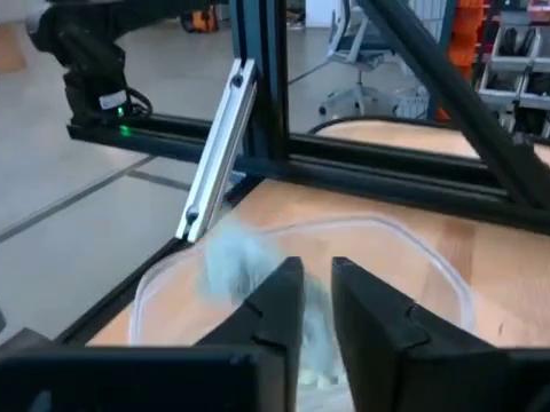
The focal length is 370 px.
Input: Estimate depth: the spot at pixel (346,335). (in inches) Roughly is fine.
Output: 3 inches, roughly.
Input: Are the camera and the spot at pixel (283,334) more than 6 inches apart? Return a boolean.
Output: False
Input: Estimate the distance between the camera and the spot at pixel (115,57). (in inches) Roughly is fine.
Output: Roughly 16 inches.
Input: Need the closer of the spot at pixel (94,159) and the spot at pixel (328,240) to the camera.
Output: That would be the spot at pixel (328,240).
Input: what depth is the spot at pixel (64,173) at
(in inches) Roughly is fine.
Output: 90 inches, roughly.
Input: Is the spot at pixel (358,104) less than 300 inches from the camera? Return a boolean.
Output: True
